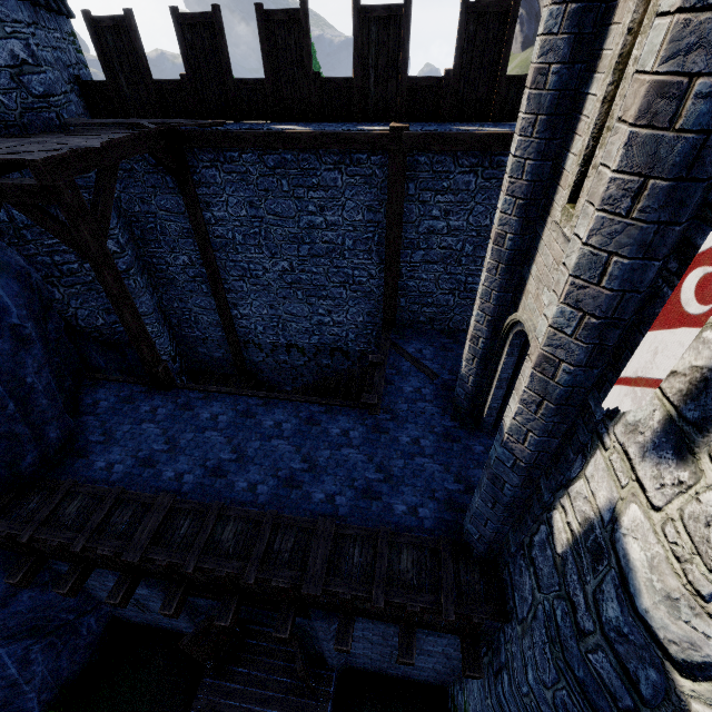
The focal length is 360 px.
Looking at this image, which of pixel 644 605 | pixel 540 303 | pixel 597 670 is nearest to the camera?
pixel 644 605

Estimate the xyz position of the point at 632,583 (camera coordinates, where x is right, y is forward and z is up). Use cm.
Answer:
(204, 262, -168)

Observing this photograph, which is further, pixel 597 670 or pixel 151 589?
pixel 151 589

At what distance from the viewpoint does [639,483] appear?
2.65 meters

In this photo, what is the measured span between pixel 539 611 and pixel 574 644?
2.80ft

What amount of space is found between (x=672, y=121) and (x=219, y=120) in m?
8.58

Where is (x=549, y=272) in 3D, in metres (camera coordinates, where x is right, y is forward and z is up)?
(2.50, 4.61, 1.09)

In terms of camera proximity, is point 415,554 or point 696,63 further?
point 415,554

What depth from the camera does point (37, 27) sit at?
701cm

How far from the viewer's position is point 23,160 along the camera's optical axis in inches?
209

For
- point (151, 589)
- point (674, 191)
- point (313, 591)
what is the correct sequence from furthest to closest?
point (151, 589), point (313, 591), point (674, 191)

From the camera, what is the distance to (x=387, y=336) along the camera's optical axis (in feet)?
33.2

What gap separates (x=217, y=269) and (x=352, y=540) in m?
8.06

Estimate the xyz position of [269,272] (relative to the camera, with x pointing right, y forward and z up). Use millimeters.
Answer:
(-2450, 10117, 2387)

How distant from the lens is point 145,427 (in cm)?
784

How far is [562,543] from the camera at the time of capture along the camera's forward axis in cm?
372

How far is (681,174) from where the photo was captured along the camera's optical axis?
81.6 inches

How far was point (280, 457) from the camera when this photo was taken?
720 centimetres

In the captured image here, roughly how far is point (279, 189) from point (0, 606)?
34.9 ft

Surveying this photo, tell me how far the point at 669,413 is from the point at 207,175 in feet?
31.9

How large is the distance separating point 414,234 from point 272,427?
5.71 metres

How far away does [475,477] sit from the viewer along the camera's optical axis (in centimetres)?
679

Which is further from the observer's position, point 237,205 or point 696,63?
point 237,205
